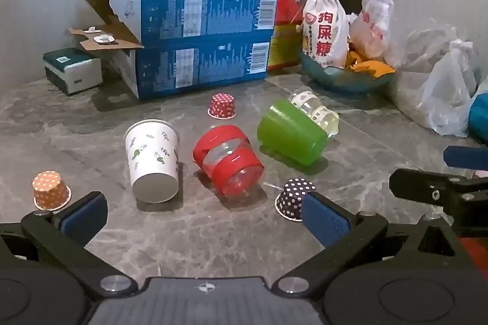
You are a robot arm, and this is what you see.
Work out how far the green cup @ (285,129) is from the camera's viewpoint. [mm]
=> 398 millimetres.
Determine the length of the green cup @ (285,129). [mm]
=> 96 millimetres.
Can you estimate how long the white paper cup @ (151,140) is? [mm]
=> 101 millimetres.
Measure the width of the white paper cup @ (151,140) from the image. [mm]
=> 59 millimetres.
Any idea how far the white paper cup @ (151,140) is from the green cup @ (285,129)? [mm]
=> 180 millimetres.
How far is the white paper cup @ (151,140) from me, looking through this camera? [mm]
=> 344 millimetres.
